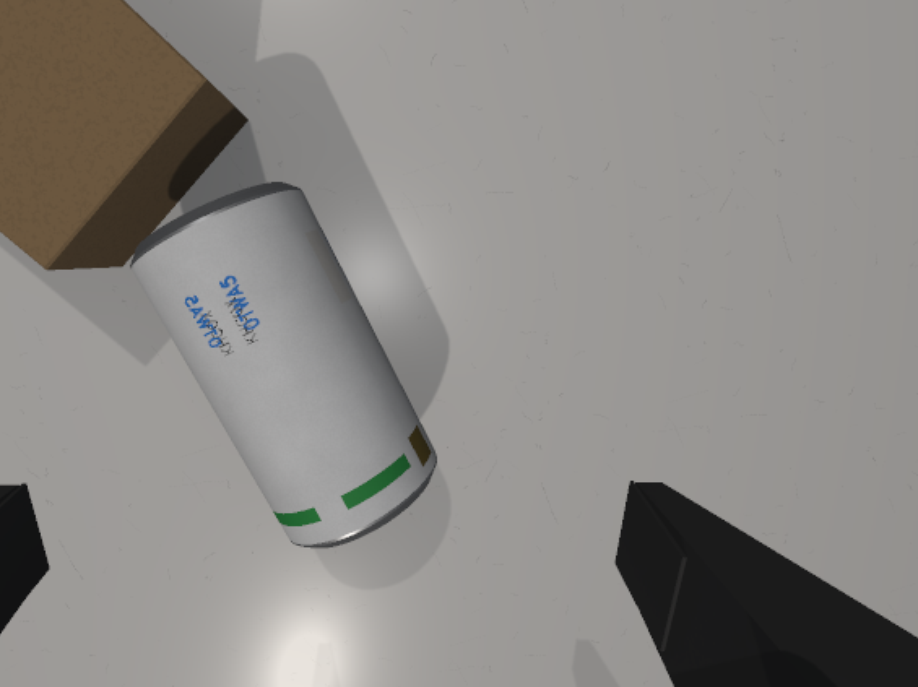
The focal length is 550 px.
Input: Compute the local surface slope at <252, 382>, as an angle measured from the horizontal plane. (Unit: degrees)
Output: 12 deg.
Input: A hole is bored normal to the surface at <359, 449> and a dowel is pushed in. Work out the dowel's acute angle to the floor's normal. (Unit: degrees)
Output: 24 deg.
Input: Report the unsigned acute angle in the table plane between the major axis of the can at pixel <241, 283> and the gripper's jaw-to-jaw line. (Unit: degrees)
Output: 63 deg.
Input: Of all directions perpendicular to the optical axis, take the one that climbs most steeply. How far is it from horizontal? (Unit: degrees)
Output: 12 deg.
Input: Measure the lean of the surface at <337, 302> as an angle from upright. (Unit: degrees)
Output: 31 deg.
